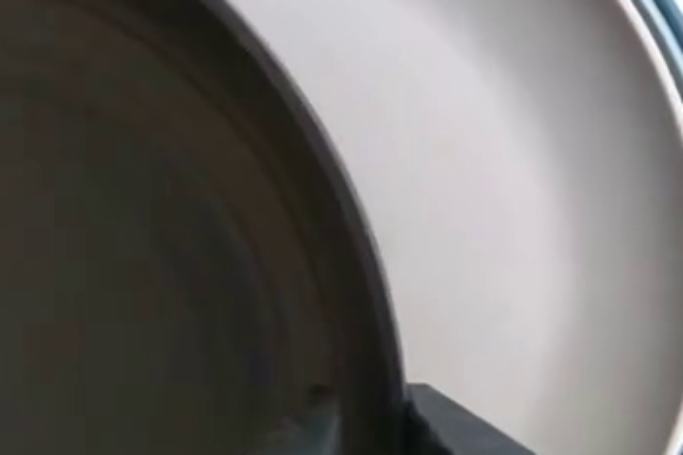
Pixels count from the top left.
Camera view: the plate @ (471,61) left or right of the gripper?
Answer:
right
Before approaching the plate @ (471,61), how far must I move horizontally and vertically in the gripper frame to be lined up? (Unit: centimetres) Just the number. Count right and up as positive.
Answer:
[3.2, 5.9]
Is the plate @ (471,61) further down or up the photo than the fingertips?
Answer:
up
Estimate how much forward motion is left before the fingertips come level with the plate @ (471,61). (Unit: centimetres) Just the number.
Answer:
8.2
